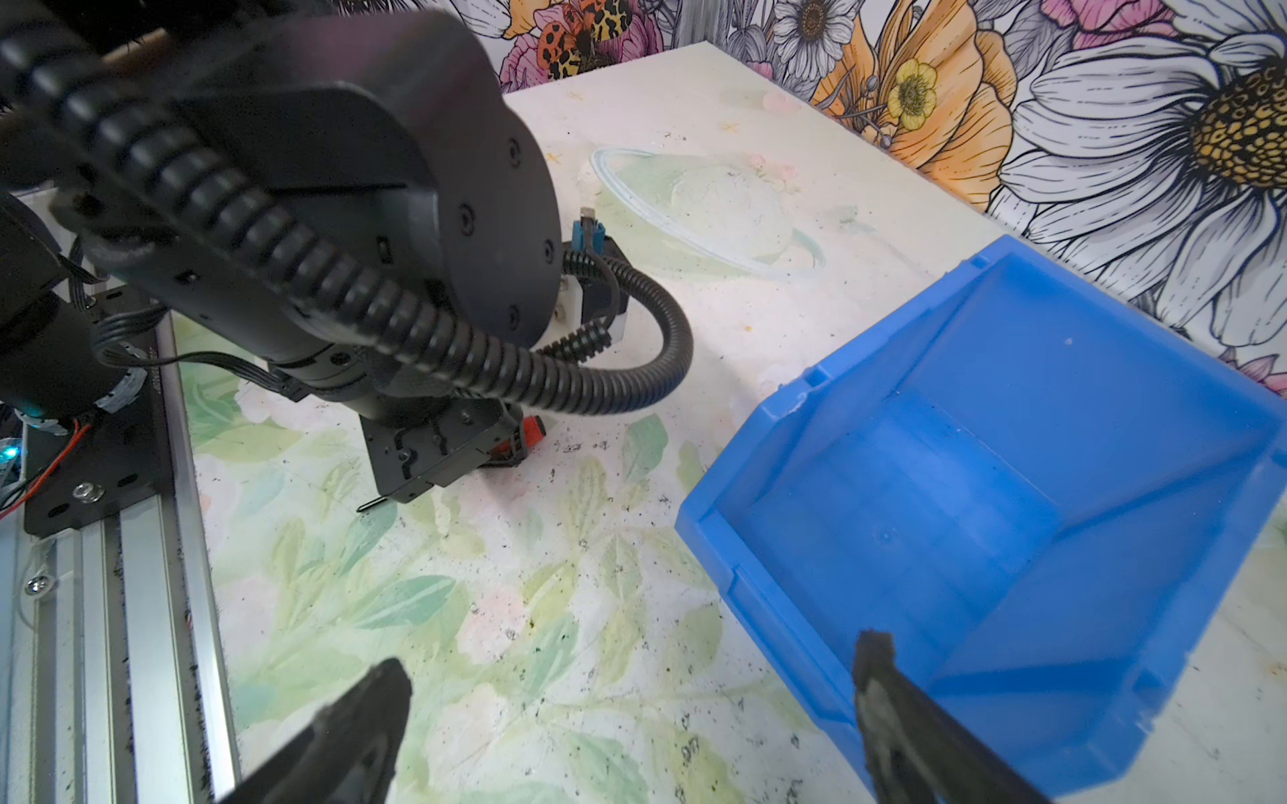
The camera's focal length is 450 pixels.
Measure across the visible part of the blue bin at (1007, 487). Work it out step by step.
Actual size: about 25.2 cm
Opposite edges: (839, 747), (1110, 297)
Size in pixels = sqrt((1110 - 839)^2 + (747 - 297)^2) = 525 px
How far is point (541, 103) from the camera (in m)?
0.556
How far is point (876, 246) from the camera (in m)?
0.433
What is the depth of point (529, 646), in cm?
24.7
